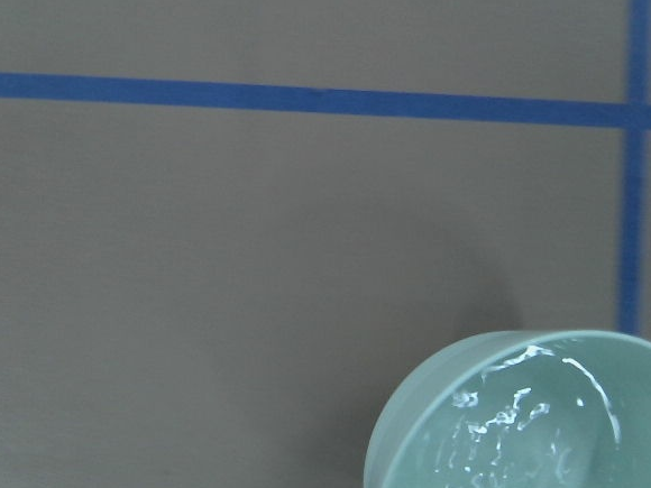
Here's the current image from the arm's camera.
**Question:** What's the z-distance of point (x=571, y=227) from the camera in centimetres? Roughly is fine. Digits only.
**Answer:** 22

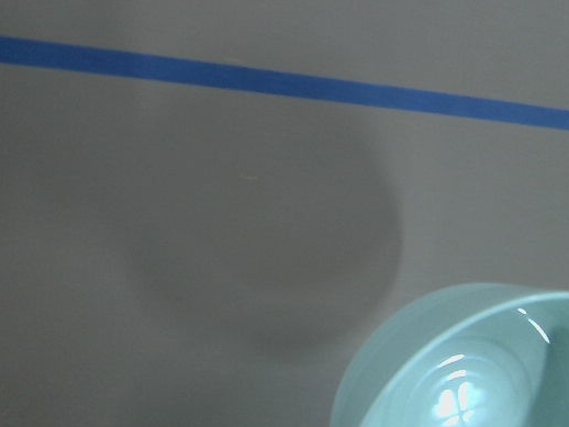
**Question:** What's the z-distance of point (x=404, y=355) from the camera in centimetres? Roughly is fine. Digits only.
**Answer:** 17

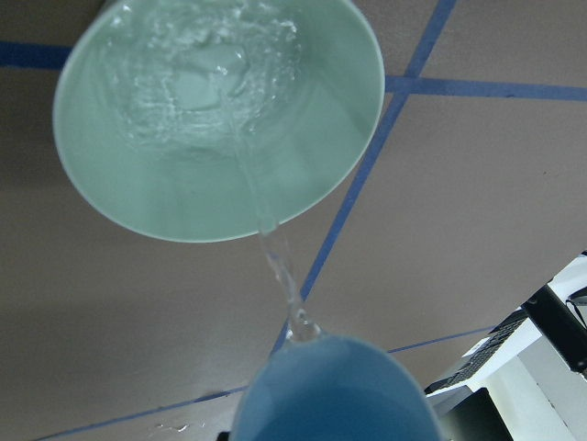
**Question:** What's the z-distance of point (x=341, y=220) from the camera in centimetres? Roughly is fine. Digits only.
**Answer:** 30

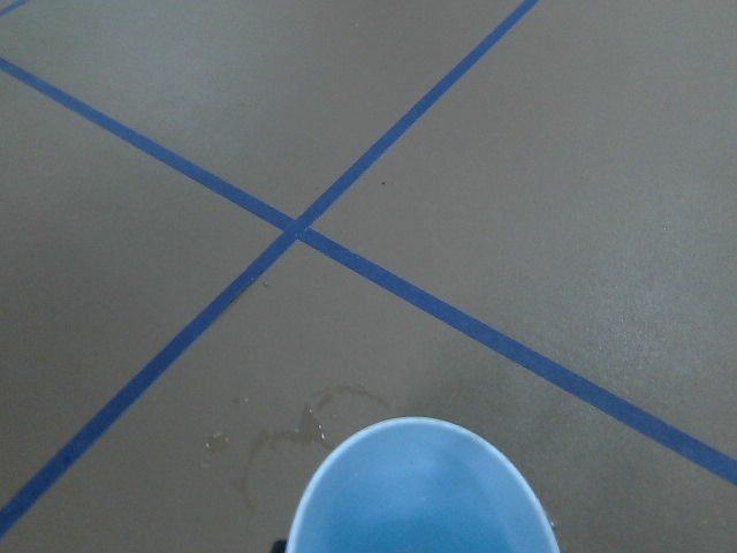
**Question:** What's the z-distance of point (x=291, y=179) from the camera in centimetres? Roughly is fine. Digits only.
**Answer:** 32

